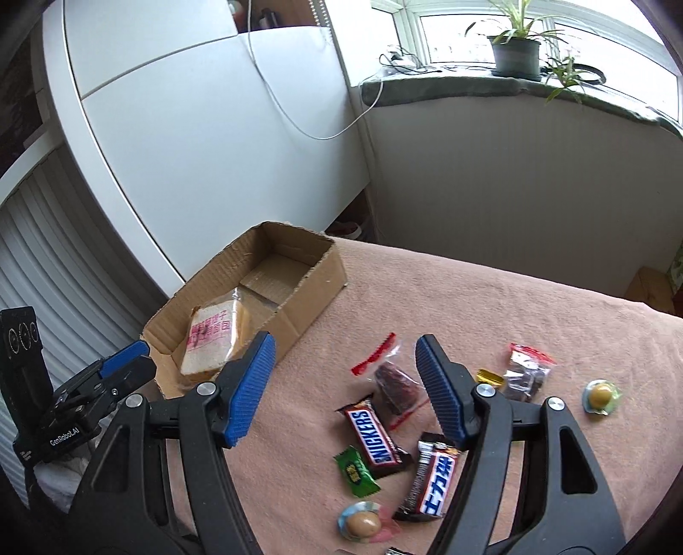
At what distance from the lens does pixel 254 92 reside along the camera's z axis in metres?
0.397

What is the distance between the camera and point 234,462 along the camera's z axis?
192 mm

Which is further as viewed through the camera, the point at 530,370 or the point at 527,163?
the point at 527,163

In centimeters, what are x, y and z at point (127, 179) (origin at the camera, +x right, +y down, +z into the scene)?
(-30.4, -12.8, 26.1)

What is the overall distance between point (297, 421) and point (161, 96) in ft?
1.537

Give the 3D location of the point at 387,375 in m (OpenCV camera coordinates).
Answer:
(0.037, 0.088, 0.204)

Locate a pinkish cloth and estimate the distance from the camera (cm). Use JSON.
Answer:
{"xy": [490, 307], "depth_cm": 25.4}

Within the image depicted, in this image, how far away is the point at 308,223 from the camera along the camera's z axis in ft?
2.057

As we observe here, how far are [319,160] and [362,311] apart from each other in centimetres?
44.4

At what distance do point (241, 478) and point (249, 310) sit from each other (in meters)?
0.220

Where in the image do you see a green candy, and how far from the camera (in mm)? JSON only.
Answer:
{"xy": [356, 472], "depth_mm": 164}

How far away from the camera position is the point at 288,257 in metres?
0.402

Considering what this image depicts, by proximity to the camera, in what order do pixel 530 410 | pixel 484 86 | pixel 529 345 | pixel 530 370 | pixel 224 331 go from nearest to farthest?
pixel 530 410, pixel 530 370, pixel 529 345, pixel 224 331, pixel 484 86

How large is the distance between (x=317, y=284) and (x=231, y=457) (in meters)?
0.212

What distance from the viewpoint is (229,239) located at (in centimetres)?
44.6

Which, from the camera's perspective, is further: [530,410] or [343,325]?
[343,325]

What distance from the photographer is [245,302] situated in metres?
0.353

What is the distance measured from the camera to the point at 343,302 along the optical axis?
31.5cm

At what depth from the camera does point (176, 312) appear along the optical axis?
31.7cm

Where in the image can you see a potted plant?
(514, 51)
